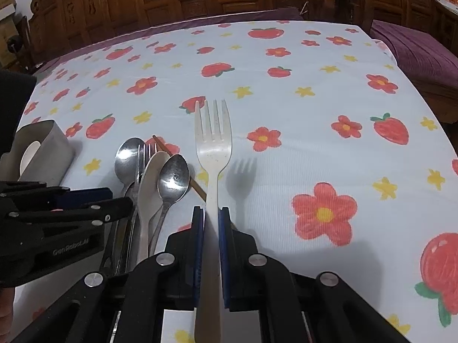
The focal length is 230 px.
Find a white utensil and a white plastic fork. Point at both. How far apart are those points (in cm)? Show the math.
White utensil: at (148, 197), depth ≈ 19.2 cm
White plastic fork: at (215, 146), depth ≈ 15.4 cm
Offset across the image ≈ 7.0 cm
Depth offset = 19.2 − 15.4 = 3.8 cm
Total distance = √(offset across the image² + depth offset²) = √(7.0² + 3.8²) = 8.0 cm
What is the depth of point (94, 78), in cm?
46.1
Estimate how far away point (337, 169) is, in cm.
18.7
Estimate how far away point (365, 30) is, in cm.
49.9
